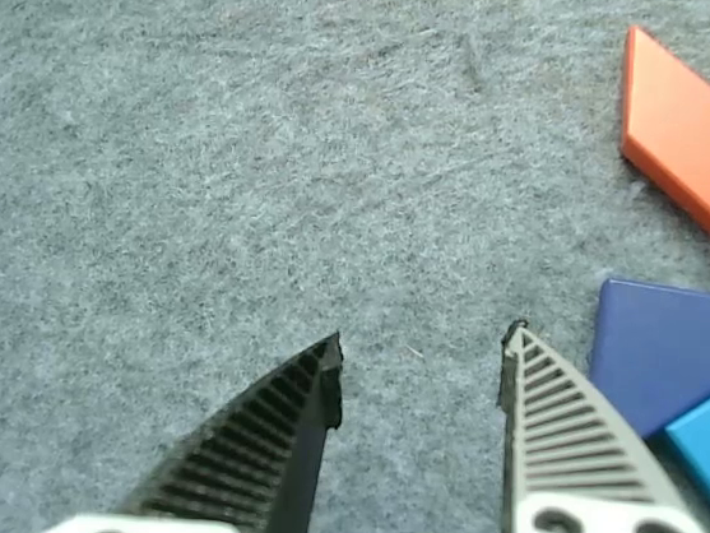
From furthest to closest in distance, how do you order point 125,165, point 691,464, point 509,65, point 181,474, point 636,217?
point 125,165 > point 509,65 > point 636,217 > point 691,464 > point 181,474

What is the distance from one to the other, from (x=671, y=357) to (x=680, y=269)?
2.6cm

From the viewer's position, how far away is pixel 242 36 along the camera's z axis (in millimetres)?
195

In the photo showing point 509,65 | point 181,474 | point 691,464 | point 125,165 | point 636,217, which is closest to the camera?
point 181,474

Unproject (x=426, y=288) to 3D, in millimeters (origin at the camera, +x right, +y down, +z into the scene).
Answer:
(20, 6, 157)

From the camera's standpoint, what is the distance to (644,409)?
0.423 ft

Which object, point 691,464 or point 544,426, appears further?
point 691,464

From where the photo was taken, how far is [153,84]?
0.650ft

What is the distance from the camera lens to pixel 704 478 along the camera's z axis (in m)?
0.123

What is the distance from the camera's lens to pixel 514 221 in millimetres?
156

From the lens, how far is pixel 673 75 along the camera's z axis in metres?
0.147

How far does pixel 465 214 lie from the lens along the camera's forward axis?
0.525ft

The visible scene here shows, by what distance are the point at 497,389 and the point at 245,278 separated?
78 mm

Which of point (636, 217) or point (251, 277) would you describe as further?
point (251, 277)

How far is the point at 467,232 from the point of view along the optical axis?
159mm

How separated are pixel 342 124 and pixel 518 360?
0.093 m

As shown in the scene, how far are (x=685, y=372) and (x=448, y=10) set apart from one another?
0.407 feet

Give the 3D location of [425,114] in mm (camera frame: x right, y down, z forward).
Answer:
(21, -45, 171)

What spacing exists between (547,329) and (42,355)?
0.149 meters

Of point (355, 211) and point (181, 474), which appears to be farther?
point (355, 211)

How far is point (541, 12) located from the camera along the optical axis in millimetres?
171

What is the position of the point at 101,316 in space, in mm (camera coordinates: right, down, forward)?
(-77, 15, 179)

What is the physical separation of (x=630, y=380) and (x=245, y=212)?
0.379ft
